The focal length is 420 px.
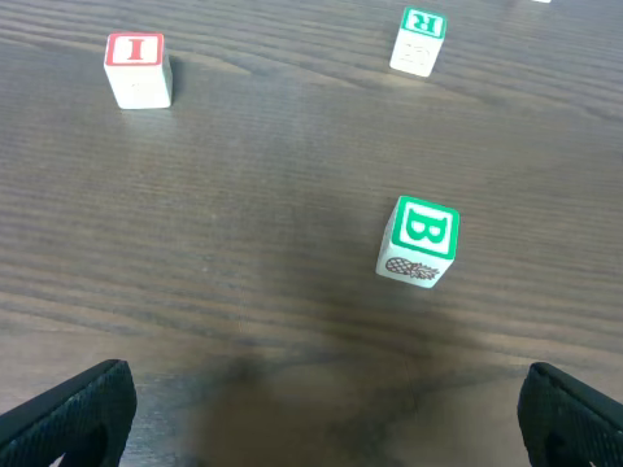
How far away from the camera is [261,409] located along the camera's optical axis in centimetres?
17.5

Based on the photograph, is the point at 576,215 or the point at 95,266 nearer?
the point at 95,266

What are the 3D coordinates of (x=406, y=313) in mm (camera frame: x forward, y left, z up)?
(203, -46, -39)

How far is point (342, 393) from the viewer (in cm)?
18.1

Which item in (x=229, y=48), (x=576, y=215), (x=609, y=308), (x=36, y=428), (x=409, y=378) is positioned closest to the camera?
(x=36, y=428)

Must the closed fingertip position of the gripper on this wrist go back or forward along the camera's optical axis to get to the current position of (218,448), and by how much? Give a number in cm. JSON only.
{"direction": "forward", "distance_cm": 7.1}

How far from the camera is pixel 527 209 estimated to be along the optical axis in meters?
0.244

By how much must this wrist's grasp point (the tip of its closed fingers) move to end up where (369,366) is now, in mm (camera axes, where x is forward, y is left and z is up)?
(93, -24, -26)

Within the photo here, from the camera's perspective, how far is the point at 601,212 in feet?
0.816

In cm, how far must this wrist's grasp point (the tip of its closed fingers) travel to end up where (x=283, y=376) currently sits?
9.3

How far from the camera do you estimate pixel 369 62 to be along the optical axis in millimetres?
300

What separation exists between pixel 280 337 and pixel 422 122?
170 millimetres

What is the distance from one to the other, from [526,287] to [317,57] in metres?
0.204

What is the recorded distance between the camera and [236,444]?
0.167 meters

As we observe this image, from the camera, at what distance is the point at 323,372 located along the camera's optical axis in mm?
185

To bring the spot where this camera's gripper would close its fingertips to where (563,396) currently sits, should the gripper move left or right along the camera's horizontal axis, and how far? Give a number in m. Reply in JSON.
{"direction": "right", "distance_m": 0.046}

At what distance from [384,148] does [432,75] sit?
0.280 feet

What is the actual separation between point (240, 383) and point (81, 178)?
13.9 cm

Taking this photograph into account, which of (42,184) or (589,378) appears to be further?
(42,184)

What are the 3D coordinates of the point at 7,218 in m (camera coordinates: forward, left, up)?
(0.210, 0.150, 0.007)

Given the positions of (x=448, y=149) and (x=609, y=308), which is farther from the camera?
(x=448, y=149)

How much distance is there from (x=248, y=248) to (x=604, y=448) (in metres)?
0.170

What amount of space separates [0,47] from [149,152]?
13.4 cm

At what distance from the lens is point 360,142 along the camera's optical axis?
26.0 centimetres

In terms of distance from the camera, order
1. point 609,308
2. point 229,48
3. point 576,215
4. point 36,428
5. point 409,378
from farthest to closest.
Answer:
point 229,48 > point 576,215 > point 609,308 > point 409,378 > point 36,428

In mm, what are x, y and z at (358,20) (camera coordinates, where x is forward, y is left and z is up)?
(327, -37, 167)

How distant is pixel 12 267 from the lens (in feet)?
0.646
